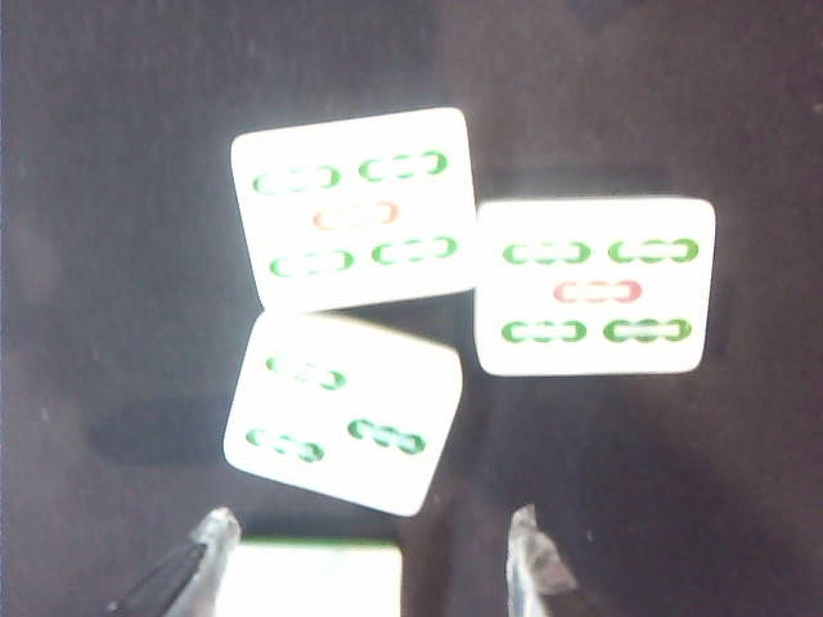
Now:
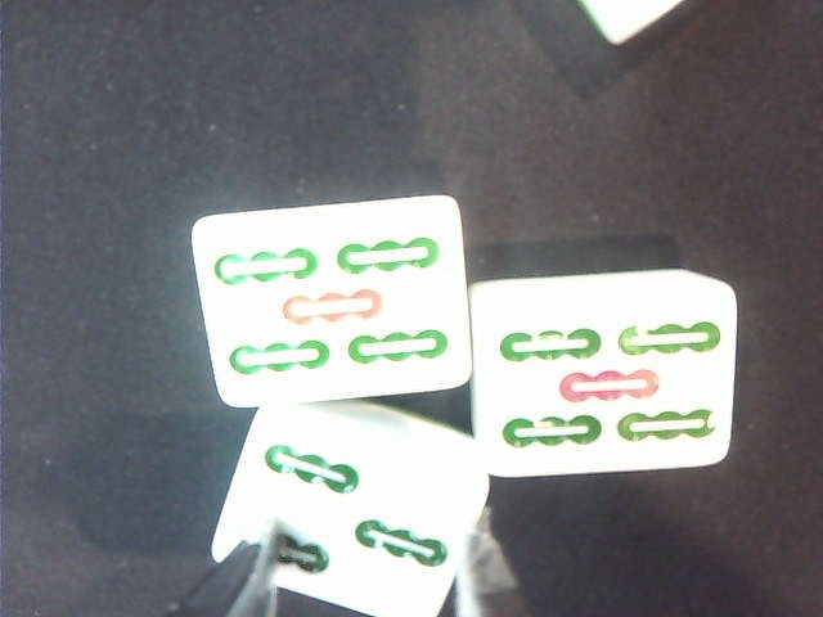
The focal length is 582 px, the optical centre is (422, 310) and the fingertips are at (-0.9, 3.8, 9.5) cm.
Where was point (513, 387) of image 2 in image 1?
[513, 290]
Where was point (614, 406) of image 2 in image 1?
[600, 312]
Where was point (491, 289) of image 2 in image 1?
[498, 204]
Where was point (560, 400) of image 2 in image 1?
[553, 304]
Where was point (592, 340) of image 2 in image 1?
[583, 251]
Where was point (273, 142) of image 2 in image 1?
[305, 62]
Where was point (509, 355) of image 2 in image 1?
[511, 262]
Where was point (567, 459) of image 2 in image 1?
[557, 357]
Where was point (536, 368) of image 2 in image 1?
[534, 273]
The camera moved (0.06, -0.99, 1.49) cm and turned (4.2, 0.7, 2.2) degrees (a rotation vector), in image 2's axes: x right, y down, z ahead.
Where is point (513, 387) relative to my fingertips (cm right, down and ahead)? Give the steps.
In image 1: (513, 290)
Lens distortion: small
Corrected for the turn = (513, 290) rotated by (-4.2, -0.7, -2.2) degrees = (506, 329)
Disparity in y = 329 − 387 = -58 px
Pixels from centre = 329 − 310 = 19 px
Depth = (focal length × move down − pixels from centre × move ahead) / disparity = (582 × (-0.99) − 19 × 1.49) / (-58) = (-576.18 − 28.31) / (-58) = -604.49 / (-58) = 10.4 cm
Right of the camera = (x − centre x) × depth / focal length = (513 − 422) × 10.4 / 582 = 1.6 cm
Down from the camera = (y − centre y) × depth / focal length = (387 − 310) × 10.4 / 582 = 1.4 cm
Offset = (right, down, depth) − fingertips = (1.6, 1.4, 10.4) − (-0.9, 3.8, 9.5) = (2.5, -2.4, 0.9) cm
Between the fingers? no
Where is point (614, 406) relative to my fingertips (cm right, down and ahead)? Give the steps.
In image 1: (600, 312)
Lens distortion: small
Corrected for the turn = (600, 312) rotated by (-4.2, -0.7, -2.2) degrees = (593, 348)
Disparity in y = 348 − 406 = -58 px
Pixels from centre = 348 − 310 = 38 px
Depth = (focal length × move down − pixels from centre × move ahead) / disparity = (582 × (-0.99) − 38 × 1.49) / (-58) = (-576.18 − 56.62) / (-58) = -632.8 / (-58) = 10.9 cm
Right of the camera = (x − centre x) × depth / focal length = (614 − 422) × 10.9 / 582 = 3.6 cm
Down from the camera = (y − centre y) × depth / focal length = (406 − 310) × 10.9 / 582 = 1.8 cm
Offset = (right, down, depth) − fingertips = (3.6, 1.8, 10.9) − (-0.9, 3.8, 9.5) = (4.5, -2.0, 1.4) cm
Between the fingers? no
